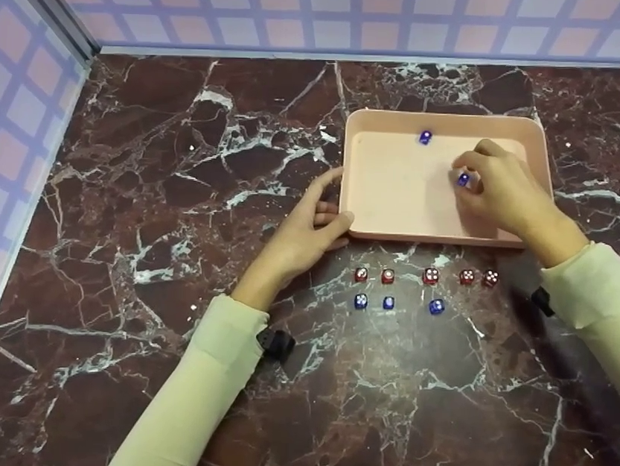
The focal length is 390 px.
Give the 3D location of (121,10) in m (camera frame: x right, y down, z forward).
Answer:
(-0.300, -0.355, 0.650)

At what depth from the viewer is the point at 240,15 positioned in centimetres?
62.4

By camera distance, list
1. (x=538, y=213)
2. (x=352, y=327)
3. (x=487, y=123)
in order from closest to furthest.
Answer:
(x=538, y=213), (x=352, y=327), (x=487, y=123)

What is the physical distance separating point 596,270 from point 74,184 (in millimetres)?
657

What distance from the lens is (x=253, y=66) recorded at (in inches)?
25.40

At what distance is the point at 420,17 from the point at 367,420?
0.576 metres

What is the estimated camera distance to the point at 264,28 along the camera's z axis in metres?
0.642

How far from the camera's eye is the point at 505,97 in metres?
0.582

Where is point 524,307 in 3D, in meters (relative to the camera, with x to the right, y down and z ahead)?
(0.266, 0.093, 0.464)

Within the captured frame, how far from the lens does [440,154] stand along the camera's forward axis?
0.549 m

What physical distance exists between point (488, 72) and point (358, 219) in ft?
1.090

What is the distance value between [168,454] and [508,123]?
1.889ft

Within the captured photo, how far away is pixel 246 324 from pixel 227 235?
181 mm

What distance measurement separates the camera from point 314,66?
0.639 metres

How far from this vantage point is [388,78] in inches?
24.11

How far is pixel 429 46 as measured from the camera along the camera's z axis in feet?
2.066

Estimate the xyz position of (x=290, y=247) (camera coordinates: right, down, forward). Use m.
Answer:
(-0.020, 0.015, 0.418)

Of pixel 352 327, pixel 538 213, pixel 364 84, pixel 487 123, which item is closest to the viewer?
pixel 538 213

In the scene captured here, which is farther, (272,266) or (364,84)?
(364,84)

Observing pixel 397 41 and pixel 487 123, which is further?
pixel 397 41

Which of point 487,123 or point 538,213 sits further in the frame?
point 487,123

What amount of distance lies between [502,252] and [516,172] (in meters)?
0.118

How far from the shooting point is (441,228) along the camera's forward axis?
50.7 cm
